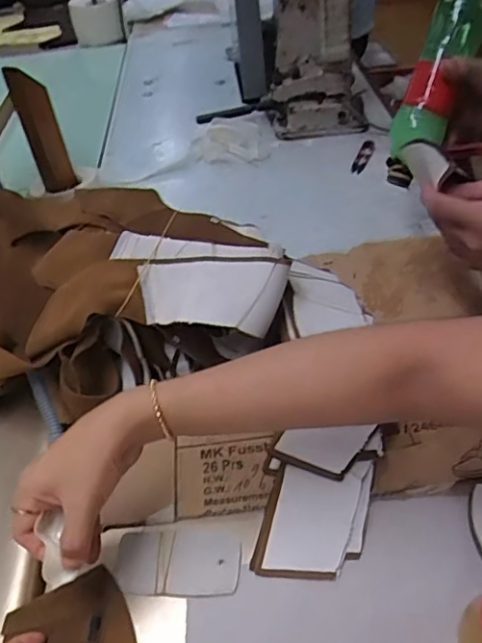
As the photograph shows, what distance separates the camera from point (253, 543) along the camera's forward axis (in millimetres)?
461

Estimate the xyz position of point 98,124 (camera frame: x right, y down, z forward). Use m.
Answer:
(-0.341, -0.469, 1.416)

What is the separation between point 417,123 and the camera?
636mm

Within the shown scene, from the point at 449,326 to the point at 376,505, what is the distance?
19.1cm

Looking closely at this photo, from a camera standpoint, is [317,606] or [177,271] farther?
[177,271]

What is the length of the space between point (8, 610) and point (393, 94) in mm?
1645

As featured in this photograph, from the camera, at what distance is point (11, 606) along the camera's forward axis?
435 millimetres

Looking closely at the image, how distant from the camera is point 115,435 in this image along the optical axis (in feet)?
1.288

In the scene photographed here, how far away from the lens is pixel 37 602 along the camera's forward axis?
0.431 metres

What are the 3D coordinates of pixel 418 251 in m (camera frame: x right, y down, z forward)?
(0.216, -0.084, 0.690)

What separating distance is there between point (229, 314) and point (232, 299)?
0.58 inches

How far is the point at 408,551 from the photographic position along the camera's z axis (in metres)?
0.444

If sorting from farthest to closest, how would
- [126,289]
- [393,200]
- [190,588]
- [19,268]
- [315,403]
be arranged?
[393,200] > [19,268] > [126,289] > [190,588] > [315,403]

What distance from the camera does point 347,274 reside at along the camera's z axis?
26.41 inches

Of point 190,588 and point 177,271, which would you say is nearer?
point 190,588

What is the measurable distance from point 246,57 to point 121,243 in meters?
0.638

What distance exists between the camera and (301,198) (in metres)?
0.829

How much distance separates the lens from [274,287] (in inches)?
20.94

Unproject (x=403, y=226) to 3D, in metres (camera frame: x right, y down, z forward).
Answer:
(0.220, -0.127, 0.771)

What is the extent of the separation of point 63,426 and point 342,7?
0.742 meters

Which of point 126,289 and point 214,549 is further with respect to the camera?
point 126,289

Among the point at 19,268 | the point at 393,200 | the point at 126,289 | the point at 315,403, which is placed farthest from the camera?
the point at 393,200

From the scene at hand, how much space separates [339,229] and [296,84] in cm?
31.7
